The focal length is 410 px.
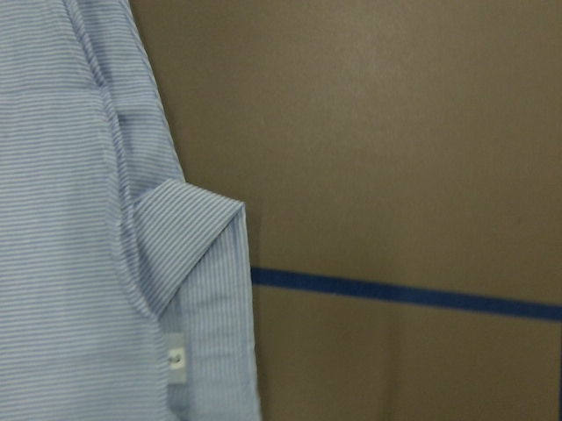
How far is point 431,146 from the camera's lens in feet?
0.787

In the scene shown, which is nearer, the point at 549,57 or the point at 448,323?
the point at 448,323

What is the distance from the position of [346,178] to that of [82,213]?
0.472ft

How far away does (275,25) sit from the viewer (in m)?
0.240

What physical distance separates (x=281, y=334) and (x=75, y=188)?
13.5 cm

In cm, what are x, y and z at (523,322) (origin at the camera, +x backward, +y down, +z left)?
(-23.1, 6.5, -13.8)

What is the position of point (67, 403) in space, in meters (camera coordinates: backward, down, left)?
(-0.195, 0.094, 0.104)

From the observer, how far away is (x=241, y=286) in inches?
8.34

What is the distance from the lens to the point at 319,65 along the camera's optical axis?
0.238 meters

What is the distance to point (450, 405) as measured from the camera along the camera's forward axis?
0.726 ft

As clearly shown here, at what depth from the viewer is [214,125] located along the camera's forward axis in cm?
23.0

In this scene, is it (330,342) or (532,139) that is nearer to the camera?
(330,342)

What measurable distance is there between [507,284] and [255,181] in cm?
15.6

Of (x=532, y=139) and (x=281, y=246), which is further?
(x=532, y=139)

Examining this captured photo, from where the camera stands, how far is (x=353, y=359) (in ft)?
0.719

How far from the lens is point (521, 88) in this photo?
251 mm

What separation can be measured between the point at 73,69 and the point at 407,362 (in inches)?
9.67

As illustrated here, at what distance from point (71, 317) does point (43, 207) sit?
0.196 feet

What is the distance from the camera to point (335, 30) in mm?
242

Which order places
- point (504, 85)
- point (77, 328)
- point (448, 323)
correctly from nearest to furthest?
point (77, 328) < point (448, 323) < point (504, 85)

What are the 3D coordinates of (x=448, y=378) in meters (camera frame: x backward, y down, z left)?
(-0.223, 0.093, -0.091)

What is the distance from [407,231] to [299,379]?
0.101 metres

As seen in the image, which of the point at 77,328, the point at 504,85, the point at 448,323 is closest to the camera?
the point at 77,328
